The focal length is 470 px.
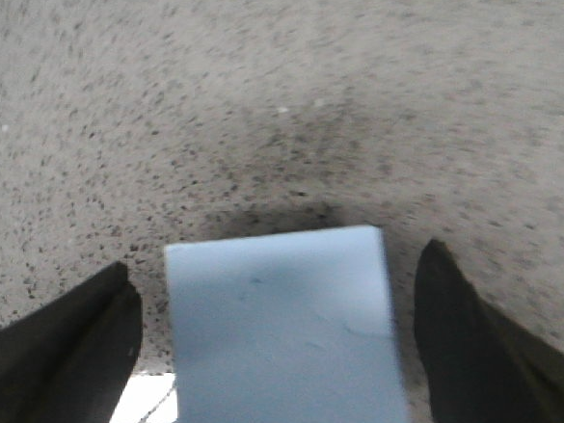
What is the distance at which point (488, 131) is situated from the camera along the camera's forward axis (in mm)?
192

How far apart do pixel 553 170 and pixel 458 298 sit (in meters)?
0.13

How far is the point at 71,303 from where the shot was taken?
85mm

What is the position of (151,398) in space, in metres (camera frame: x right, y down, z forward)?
(-0.048, 0.069, 0.178)

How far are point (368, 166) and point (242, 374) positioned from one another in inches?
3.97

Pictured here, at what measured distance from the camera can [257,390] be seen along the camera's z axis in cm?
12.2

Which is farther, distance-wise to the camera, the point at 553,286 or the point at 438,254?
the point at 553,286

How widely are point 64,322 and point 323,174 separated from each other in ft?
0.41

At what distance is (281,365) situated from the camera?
4.82 inches

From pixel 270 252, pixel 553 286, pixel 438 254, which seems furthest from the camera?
pixel 553 286

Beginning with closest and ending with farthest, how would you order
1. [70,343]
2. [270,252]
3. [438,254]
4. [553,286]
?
[70,343], [438,254], [270,252], [553,286]

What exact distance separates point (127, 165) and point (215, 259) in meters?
0.08

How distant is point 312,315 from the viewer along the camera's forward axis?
4.90 inches

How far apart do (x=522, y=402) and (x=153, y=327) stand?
139 mm

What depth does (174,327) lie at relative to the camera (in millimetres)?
124

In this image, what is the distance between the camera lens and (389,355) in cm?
12.3

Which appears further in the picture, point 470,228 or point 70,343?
point 470,228

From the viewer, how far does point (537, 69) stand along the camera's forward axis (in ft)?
0.64

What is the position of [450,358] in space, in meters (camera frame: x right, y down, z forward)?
(0.033, 0.029, 0.094)

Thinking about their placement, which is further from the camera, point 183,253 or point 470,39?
point 470,39

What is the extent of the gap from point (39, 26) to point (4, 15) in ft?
0.05

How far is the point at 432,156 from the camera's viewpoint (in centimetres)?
19.0

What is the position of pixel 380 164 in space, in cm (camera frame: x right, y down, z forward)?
(4.0, -1.9, 19.0)
